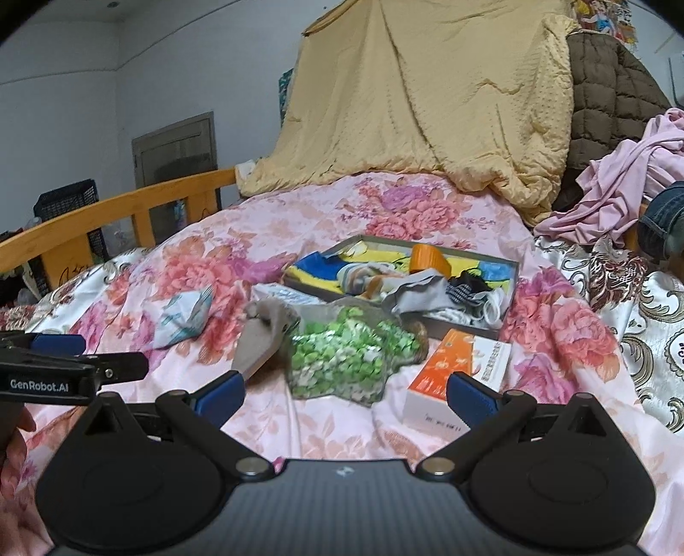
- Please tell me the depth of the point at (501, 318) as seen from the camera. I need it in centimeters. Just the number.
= 33.8
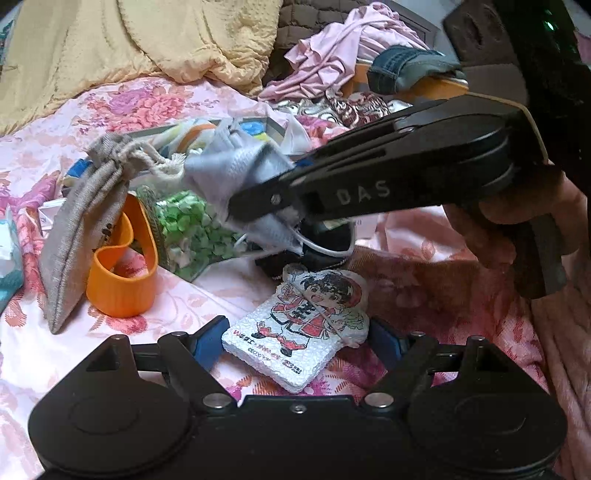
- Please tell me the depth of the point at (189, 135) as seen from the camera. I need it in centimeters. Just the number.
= 29.4
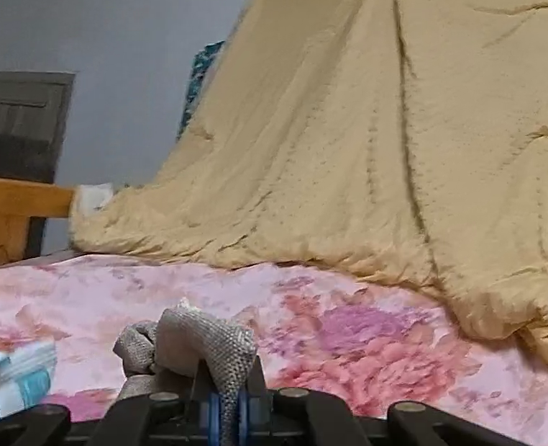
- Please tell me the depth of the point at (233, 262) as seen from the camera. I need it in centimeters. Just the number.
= 94.4
